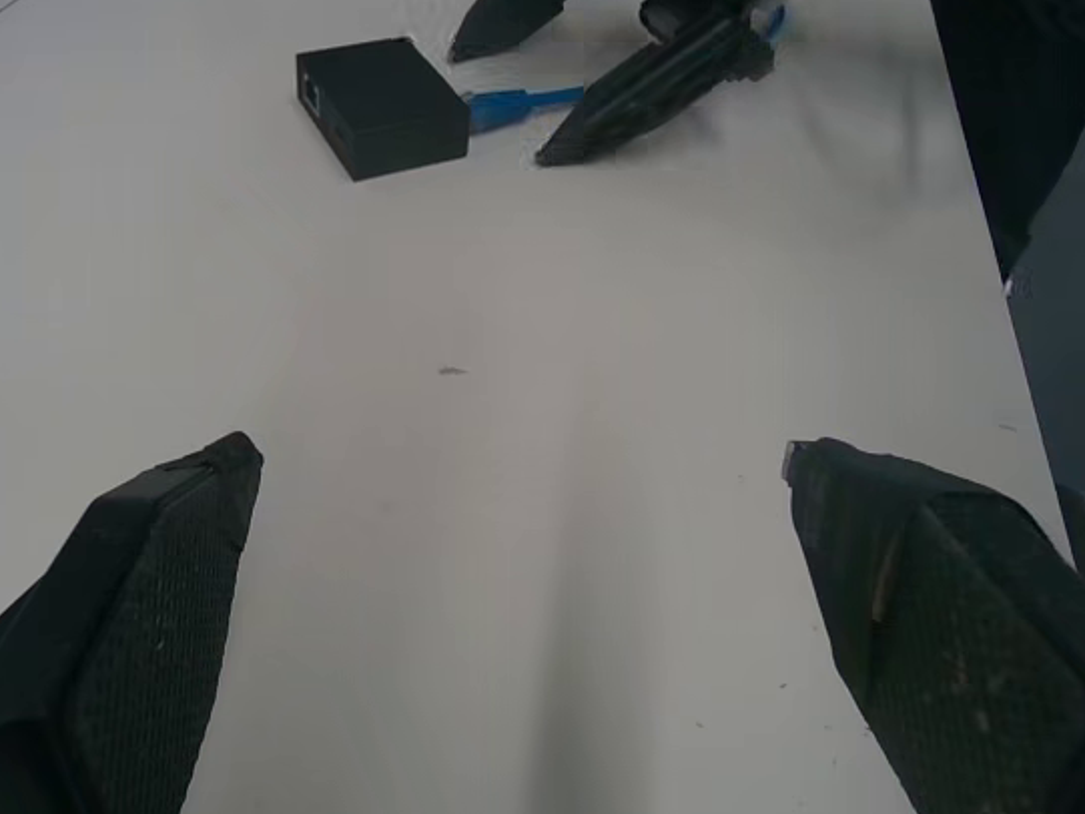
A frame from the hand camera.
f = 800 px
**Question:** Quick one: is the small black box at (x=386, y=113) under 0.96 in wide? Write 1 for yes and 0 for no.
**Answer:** 0

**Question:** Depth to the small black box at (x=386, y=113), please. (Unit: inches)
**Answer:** 10.2 in

